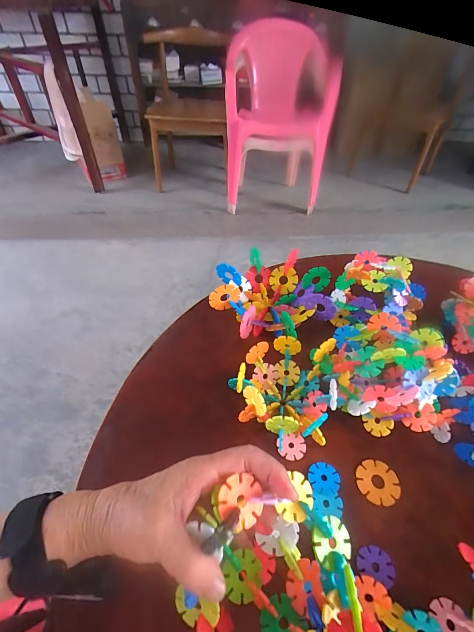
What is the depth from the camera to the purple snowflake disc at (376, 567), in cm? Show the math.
Edge pixels: (357, 553), (395, 576)
True size parallel to the image plane ≈ 4.0 cm
Apparent size = √((395 - 357)² + (576 - 553)²) = 44 px
Focal length ≈ 310 px
Depth = focal length × true size / apparent size = 310 × 4.0 / 44 = 28.2 cm
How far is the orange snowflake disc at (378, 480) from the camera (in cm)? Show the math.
Edge pixels: (378, 460), (378, 506)
True size parallel to the image plane ≈ 4.8 cm
Apparent size = 506 - 460 = 46 px
Depth = focal length × true size / apparent size = 310 × 4.8 / 46 = 32.3 cm
